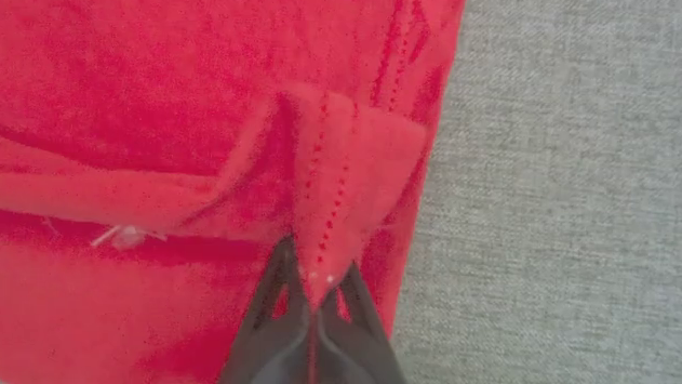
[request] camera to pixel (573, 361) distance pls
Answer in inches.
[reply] 5.1 inches.
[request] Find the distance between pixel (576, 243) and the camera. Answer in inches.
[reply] 5.1 inches.
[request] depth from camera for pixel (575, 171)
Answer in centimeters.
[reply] 13.0 centimeters.
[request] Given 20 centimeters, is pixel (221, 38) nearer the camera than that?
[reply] Yep.
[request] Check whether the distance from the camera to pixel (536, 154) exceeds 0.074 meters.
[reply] Yep.
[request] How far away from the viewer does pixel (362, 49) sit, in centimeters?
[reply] 12.7 centimeters.
